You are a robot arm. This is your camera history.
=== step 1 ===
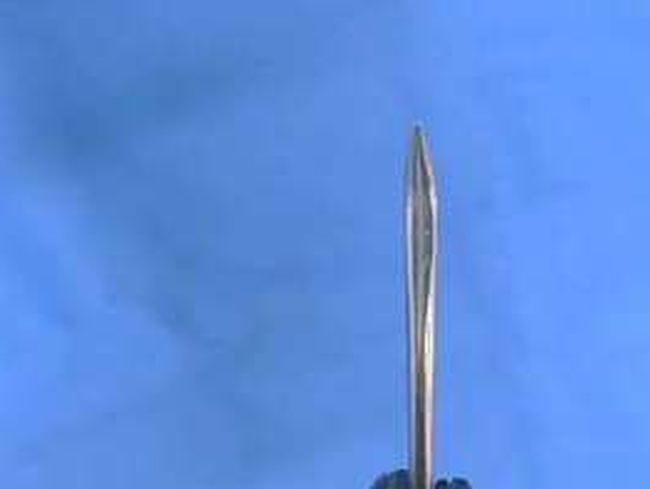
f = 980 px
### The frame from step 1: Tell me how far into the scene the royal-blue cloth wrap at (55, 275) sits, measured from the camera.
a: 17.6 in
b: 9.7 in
b

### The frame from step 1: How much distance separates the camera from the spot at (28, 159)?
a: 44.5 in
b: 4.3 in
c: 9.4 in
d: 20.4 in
c

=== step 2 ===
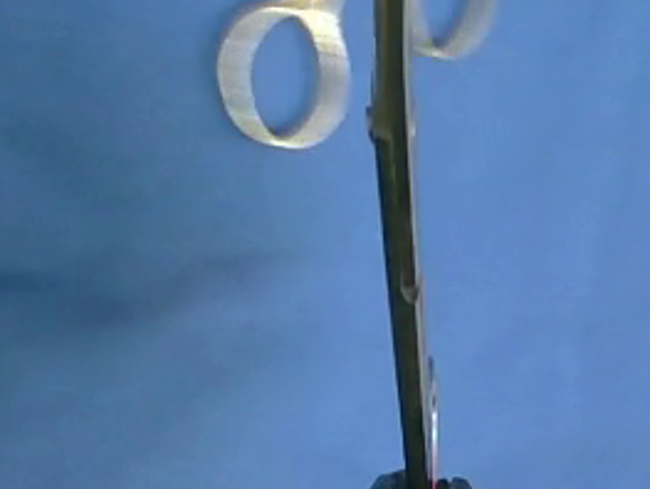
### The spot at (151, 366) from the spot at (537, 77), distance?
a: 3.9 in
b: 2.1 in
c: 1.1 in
a

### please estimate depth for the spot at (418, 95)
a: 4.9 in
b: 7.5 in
b

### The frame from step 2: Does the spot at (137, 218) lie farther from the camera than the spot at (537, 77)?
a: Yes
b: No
b

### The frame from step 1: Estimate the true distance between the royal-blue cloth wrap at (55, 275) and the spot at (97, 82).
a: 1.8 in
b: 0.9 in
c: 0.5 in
a

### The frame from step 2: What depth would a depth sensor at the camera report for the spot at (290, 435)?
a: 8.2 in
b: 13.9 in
a

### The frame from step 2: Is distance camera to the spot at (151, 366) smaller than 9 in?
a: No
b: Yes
b

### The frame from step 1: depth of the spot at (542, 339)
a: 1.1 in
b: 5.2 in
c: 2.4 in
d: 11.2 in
d

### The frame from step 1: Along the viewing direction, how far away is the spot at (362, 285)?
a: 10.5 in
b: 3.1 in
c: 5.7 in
a

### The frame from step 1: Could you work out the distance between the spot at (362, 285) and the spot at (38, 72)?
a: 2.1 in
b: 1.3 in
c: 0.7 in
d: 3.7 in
d

